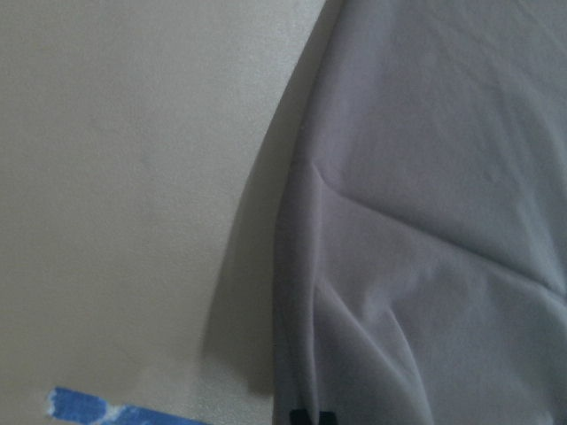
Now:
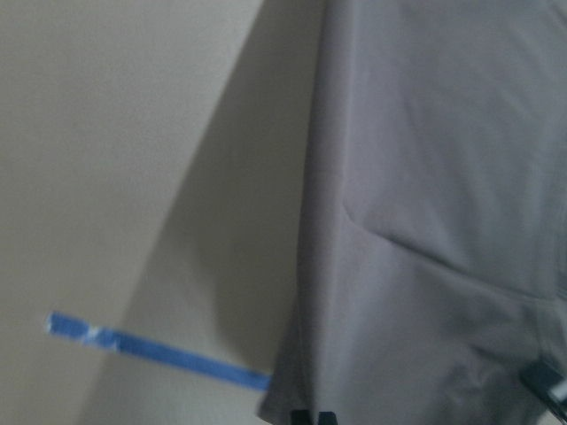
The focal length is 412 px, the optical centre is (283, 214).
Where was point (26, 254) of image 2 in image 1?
[22, 309]
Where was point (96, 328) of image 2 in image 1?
[115, 408]
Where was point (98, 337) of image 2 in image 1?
[118, 420]
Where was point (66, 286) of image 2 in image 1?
[77, 351]
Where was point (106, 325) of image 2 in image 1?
[130, 403]
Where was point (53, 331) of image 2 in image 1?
[57, 415]
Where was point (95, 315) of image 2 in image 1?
[114, 390]
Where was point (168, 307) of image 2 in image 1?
[210, 375]
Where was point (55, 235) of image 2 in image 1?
[63, 281]
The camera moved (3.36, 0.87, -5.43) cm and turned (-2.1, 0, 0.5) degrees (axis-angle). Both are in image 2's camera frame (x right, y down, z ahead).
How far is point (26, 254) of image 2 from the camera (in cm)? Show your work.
Same point in image 1: (22, 309)
Lens distortion: small
Corrected for the turn = (22, 309) rotated by (2.1, 0, -0.5) degrees = (25, 295)
Shift in y = 295 - 254 = 41 px
Pixels from centre = 295 - 214 = 81 px
Depth = (focal length * move down - pixels from centre * move ahead) / shift = (412 * 0.87 - 81 * (-5.43)) / 41 = (358.44 - (-439.83)) / 41 = 798.27 / 41 = 19.5 cm
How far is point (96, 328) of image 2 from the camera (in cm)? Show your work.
Same point in image 1: (115, 408)
Lens distortion: small
Corrected for the turn = (115, 408) rotated by (2.1, 0, -0.5) degrees = (119, 391)
Shift in y = 391 - 328 = 63 px
Pixels from centre = 391 - 214 = 177 px
Depth = (focal length * move down - pixels from centre * move ahead) / shift = (412 * 0.87 - 177 * (-5.43)) / 63 = (358.44 - (-961.11)) / 63 = 1319.55 / 63 = 20.9 cm
